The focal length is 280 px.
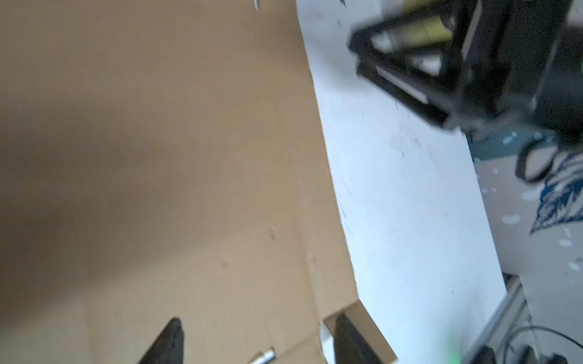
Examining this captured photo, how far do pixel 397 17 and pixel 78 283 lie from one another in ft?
0.798

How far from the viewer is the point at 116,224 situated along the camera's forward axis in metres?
0.156

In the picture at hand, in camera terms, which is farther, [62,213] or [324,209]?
[324,209]

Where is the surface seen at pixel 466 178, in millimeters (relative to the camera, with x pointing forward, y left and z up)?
(517, -293, 7)

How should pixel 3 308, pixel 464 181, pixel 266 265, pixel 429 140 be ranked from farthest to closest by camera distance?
pixel 464 181
pixel 429 140
pixel 266 265
pixel 3 308

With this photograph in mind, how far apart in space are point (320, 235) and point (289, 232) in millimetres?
36

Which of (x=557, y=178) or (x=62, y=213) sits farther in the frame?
(x=557, y=178)

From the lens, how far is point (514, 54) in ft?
0.516

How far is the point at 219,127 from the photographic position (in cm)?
21.1

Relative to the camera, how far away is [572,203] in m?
0.530

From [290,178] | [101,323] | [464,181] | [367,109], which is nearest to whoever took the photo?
[101,323]

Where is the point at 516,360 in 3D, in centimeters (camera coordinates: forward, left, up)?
(50.5, -35.2, -26.4)

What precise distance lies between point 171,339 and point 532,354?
2.173 ft

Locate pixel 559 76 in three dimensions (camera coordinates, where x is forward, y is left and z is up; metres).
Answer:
(0.166, -0.141, 0.053)

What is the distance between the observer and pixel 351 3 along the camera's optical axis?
14.36 inches

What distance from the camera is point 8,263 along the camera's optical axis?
0.123 m

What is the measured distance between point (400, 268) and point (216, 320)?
234mm

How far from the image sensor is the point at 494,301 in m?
0.507

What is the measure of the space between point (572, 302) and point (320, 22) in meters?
0.624

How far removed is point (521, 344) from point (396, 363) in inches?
14.14

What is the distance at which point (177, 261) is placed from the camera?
0.178 m

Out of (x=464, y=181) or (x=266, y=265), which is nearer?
(x=266, y=265)

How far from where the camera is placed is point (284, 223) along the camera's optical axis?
0.792 ft
